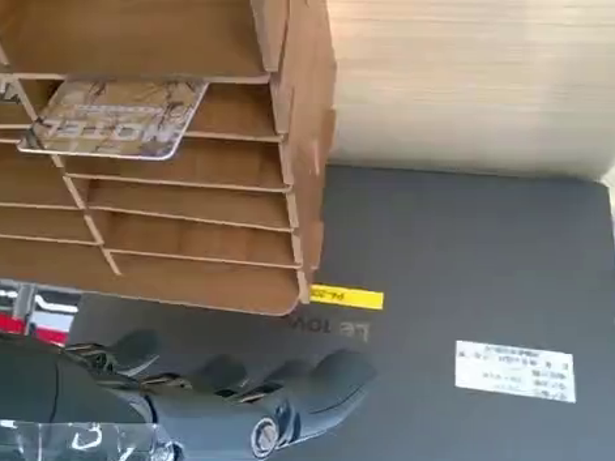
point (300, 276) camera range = 27.6 cm.
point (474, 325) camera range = 38.3 cm.
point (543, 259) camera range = 40.5 cm.
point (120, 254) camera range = 30.1 cm.
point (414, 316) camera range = 38.9 cm.
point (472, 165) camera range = 43.6 cm.
